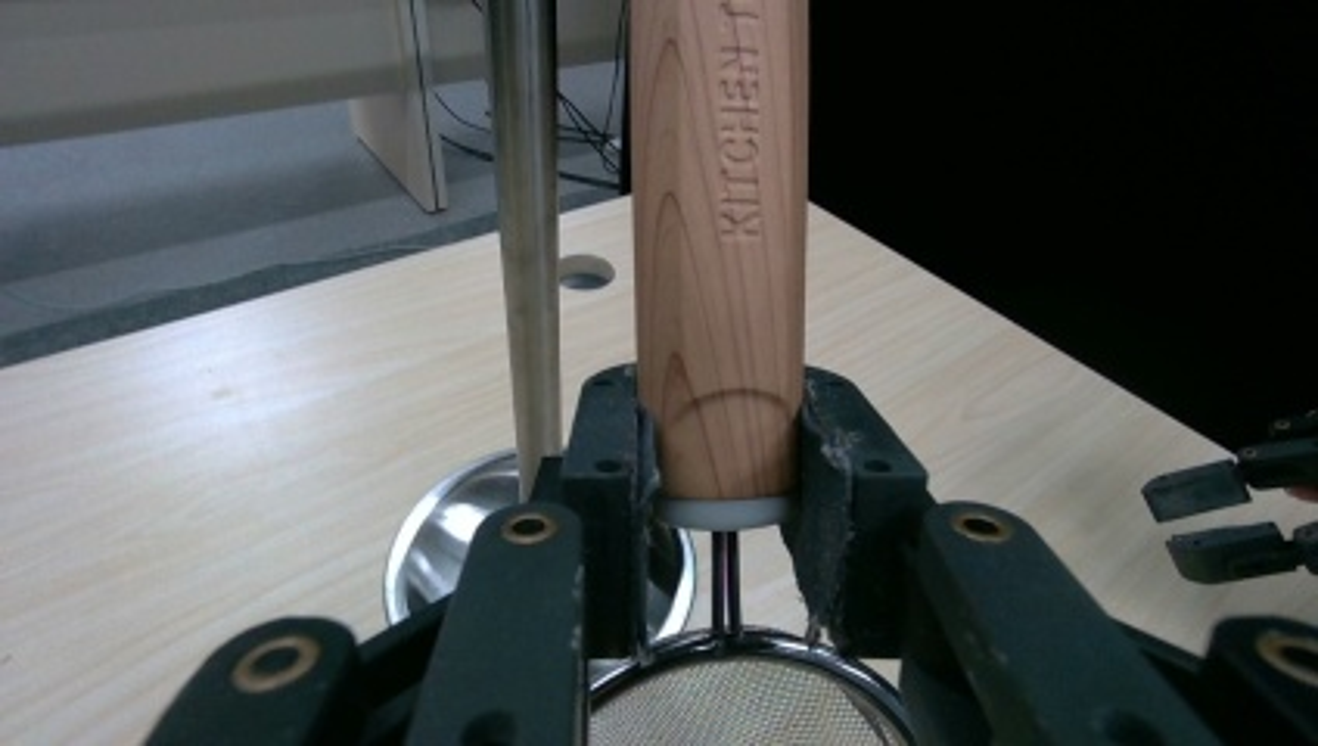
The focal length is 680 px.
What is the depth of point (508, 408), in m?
0.41
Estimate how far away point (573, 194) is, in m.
1.92
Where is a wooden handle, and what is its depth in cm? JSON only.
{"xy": [716, 57], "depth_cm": 8.8}
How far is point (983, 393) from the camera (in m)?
0.47
